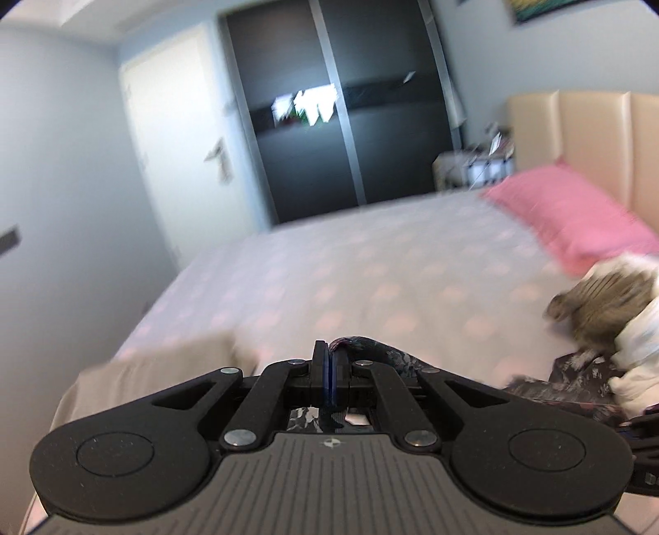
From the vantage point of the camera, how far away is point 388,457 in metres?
0.054

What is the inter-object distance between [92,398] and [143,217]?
2.267 metres

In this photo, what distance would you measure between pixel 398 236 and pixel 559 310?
2.232ft

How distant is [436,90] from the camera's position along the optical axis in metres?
2.028

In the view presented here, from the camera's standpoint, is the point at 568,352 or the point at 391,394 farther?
the point at 568,352

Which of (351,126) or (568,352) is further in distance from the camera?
(351,126)

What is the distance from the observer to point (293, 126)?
2185 mm

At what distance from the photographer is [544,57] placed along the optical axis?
935 millimetres

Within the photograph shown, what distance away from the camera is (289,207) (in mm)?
2461

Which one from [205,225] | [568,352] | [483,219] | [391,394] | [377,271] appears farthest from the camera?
[205,225]

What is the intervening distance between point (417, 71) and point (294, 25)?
41.22 inches

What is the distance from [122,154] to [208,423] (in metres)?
2.841

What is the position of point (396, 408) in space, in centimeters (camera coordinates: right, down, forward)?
(1.7, 3.4, 7.3)

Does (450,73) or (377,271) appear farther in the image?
(450,73)

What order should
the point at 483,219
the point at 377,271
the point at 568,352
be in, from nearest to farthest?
the point at 568,352 < the point at 377,271 < the point at 483,219

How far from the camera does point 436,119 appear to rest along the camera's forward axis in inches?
84.14

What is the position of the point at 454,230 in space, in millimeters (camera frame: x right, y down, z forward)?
(438, -169, 1034)

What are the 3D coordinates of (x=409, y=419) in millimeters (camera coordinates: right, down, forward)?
(19, 34, 67)

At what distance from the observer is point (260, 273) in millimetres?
1038

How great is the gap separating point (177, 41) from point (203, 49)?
0.949 feet

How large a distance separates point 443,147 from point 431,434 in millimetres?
2584

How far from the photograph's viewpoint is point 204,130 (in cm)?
212.7

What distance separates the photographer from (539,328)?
0.513m
